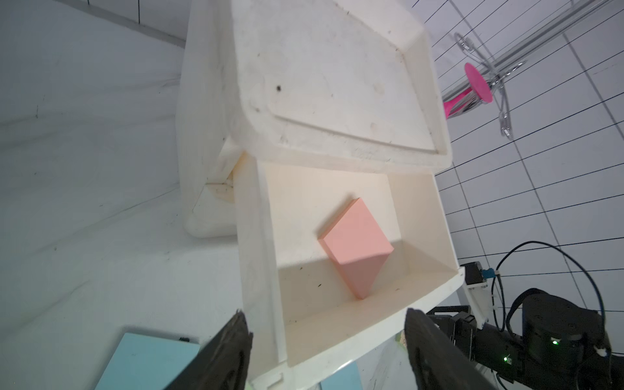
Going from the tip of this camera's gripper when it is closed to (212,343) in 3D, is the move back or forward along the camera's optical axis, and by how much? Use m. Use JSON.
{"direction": "back", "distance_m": 0.022}

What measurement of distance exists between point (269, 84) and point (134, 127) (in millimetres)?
269

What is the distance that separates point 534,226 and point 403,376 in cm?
49.4

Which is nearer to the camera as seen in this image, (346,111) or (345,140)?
(345,140)

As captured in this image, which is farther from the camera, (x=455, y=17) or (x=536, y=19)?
(x=536, y=19)

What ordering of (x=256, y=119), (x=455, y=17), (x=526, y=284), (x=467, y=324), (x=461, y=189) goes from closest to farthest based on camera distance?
(x=256, y=119), (x=467, y=324), (x=455, y=17), (x=526, y=284), (x=461, y=189)

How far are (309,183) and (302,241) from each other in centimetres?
6.0

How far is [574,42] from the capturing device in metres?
0.525

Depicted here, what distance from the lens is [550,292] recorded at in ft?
1.811

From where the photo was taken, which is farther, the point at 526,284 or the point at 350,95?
the point at 526,284

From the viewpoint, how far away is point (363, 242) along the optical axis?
250mm

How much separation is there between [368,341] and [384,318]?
24 mm

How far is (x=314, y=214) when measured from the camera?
0.231 m

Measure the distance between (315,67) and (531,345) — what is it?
378mm

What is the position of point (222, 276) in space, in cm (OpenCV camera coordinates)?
(-14.0, 10.6, 30.5)

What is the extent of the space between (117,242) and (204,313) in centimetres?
12.8

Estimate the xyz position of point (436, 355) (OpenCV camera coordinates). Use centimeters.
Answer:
(3.6, 4.7, 6.9)

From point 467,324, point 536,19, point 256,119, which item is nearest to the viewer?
point 256,119

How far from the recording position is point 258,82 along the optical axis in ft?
0.398

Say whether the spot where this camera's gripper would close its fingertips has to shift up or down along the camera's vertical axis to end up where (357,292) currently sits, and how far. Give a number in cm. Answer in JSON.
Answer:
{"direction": "down", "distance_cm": 4.6}

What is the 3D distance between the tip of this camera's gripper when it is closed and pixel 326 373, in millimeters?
58

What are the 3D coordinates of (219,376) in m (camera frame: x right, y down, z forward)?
(-0.032, 0.053, 0.069)

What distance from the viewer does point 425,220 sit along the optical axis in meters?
0.287

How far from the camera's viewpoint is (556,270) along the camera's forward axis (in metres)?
0.543

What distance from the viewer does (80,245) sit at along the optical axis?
233 mm

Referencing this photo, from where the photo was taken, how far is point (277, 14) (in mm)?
169

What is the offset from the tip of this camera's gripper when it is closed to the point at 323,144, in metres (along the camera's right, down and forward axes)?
(0.001, -0.082, 0.050)
